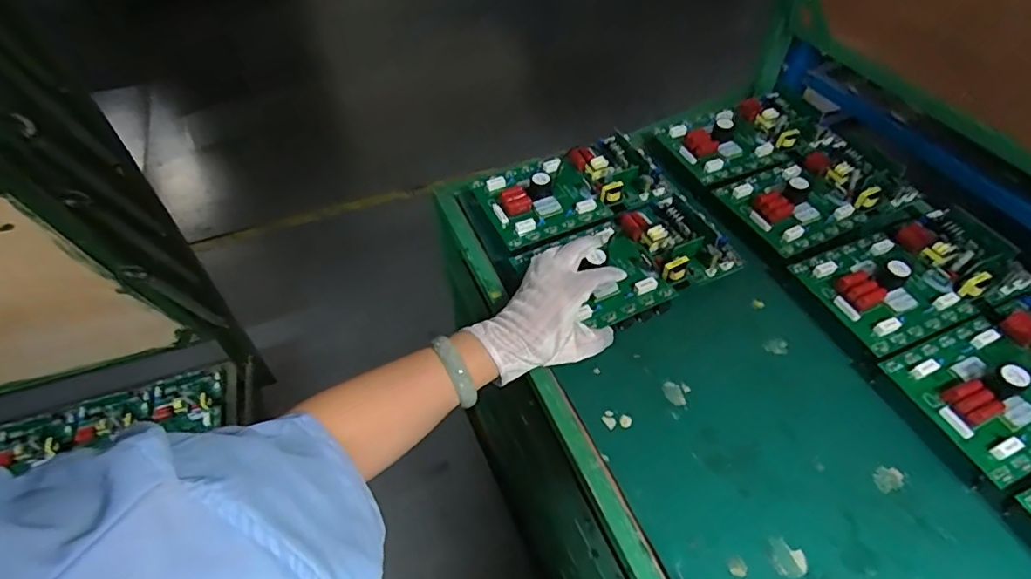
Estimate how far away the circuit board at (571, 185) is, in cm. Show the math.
Endpoints: (487, 218), (650, 159)
Actual size ≈ 21.2 cm
Size in pixels = √((650 - 487)² + (218 - 159)²) = 173 px
Focal length ≈ 530 px
Depth = focal length × actual size / size in pixels = 530 × 21.2 / 173 = 64.9 cm
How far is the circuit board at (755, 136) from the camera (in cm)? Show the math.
Endpoints: (652, 133), (832, 139)
Actual size ≈ 23.8 cm
Size in pixels = √((832 - 652)² + (139 - 133)²) = 180 px
Depth = focal length × actual size / size in pixels = 530 × 23.8 / 180 = 70.1 cm
